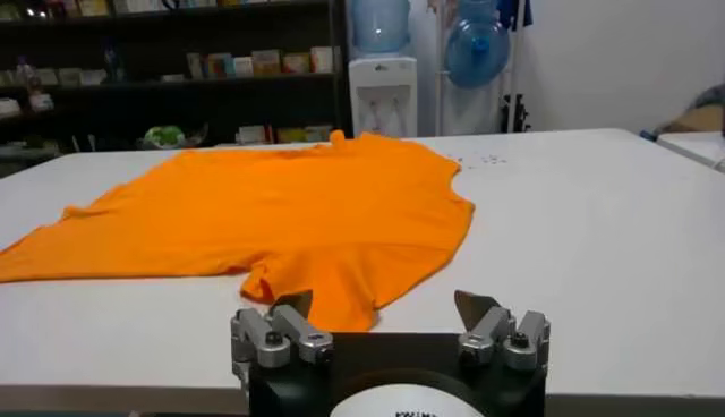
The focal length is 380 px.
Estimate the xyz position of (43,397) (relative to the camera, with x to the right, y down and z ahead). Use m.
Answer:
(-0.228, 0.130, 0.263)

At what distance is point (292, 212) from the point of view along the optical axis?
0.482 meters

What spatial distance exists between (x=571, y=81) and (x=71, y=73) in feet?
8.706

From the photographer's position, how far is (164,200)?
55.0 centimetres

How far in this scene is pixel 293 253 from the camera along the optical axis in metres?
0.382

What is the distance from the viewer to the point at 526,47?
1.819m

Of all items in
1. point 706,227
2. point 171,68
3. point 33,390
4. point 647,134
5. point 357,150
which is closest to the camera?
point 33,390

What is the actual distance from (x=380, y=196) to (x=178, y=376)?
32.3cm

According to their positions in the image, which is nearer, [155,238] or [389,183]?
[155,238]

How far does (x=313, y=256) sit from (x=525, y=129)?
1.804m

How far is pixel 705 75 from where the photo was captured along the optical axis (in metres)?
1.798

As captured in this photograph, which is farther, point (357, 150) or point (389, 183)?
point (357, 150)

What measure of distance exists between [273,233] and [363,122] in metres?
1.354

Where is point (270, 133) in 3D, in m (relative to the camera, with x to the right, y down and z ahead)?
(-0.524, -0.430, 2.033)

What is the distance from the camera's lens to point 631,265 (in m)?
0.337

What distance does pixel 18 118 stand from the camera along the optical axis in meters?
1.575

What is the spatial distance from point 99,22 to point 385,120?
148.8cm

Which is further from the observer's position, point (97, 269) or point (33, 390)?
point (97, 269)

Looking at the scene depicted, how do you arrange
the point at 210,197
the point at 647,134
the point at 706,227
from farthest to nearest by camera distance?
the point at 647,134 > the point at 210,197 > the point at 706,227

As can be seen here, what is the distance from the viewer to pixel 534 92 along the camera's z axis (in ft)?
6.243

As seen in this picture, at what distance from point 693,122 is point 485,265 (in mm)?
2019

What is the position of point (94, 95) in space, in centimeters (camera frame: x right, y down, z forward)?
(-155.8, -66.8, 212.7)

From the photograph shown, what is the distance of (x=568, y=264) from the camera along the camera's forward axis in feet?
1.133
